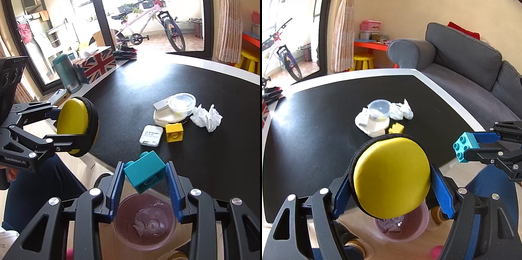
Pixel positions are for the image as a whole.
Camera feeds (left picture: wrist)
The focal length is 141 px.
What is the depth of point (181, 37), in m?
1.51
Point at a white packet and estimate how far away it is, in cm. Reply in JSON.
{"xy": [151, 135], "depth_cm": 28.1}
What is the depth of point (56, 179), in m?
0.28
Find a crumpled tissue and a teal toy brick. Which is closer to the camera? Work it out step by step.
Crumpled tissue: at (207, 118), depth ~ 24.3 cm
Teal toy brick: at (144, 174), depth ~ 10.9 cm
Comparison: 10.9 < 24.3
Closer to the camera: teal toy brick
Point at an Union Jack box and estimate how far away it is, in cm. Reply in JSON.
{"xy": [96, 64], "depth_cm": 48.4}
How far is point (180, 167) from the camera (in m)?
0.24
